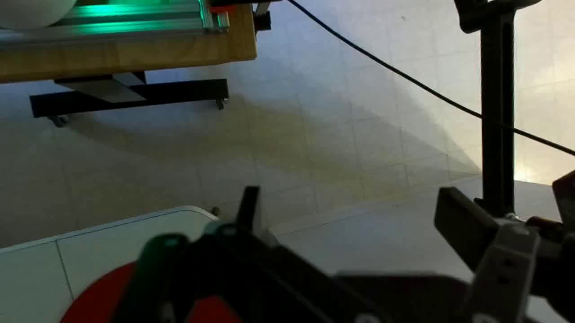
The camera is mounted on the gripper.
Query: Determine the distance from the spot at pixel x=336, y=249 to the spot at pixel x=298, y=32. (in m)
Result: Just about 0.87 m.
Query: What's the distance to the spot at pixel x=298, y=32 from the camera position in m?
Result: The depth is 1.36 m.
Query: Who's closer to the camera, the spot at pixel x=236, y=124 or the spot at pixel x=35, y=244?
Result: The spot at pixel x=35, y=244, it seems.
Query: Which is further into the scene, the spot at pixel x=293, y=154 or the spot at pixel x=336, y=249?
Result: The spot at pixel x=293, y=154 is more distant.
